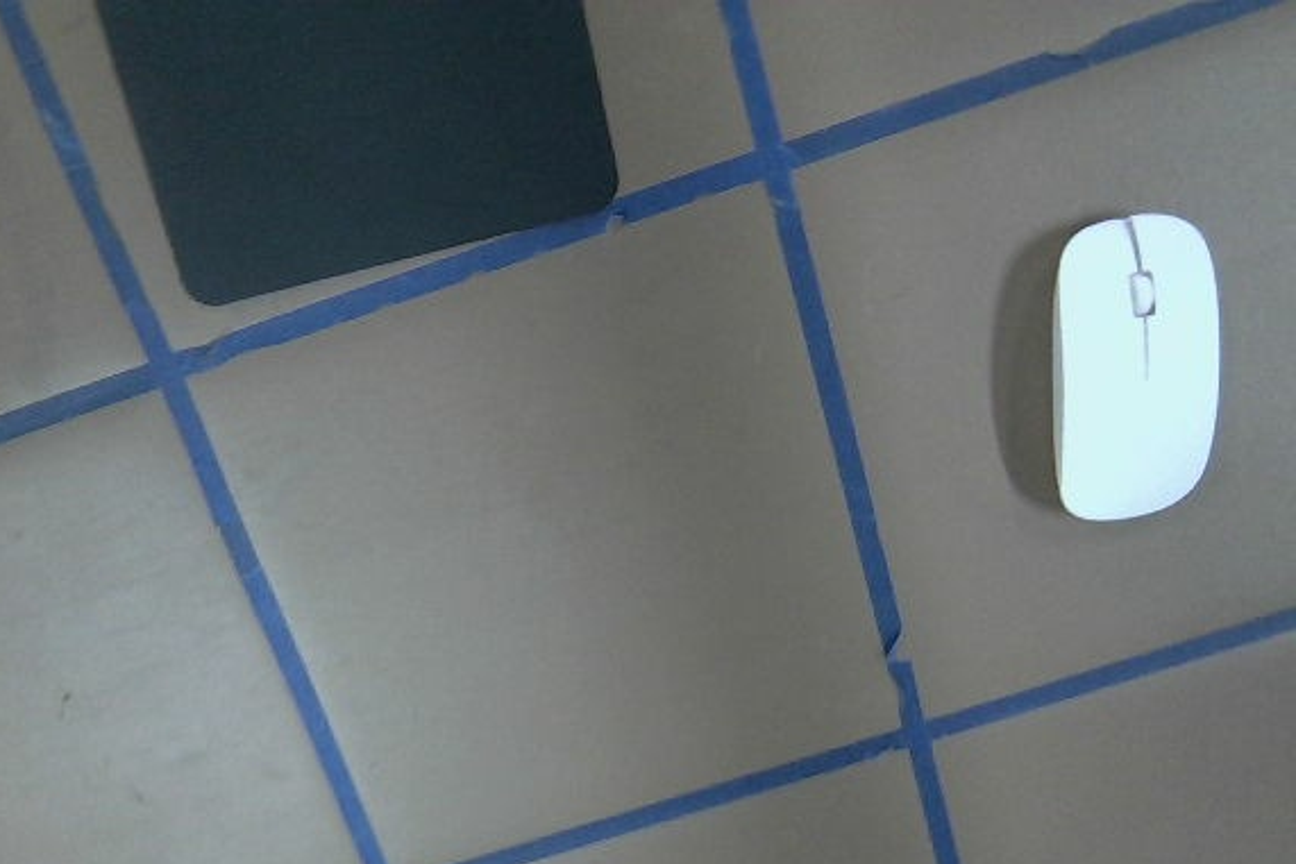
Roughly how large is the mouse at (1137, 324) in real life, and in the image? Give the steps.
True size ≈ 11.3 cm
Edges: (1137, 214), (1137, 515)
Size in pixels = 515 - 214 = 301 px
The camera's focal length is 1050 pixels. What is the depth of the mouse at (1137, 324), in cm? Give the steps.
Distance from the camera = focal length * true size / size in pixels = 1050 * 11.3 / 301 = 39.4 cm
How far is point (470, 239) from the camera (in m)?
0.39
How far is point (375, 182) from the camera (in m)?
0.38
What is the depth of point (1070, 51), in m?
0.37
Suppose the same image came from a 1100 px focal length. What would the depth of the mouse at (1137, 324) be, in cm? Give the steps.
Distance from the camera = focal length * true size / size in pixels = 1100 * 11.3 / 301 = 41.3 cm
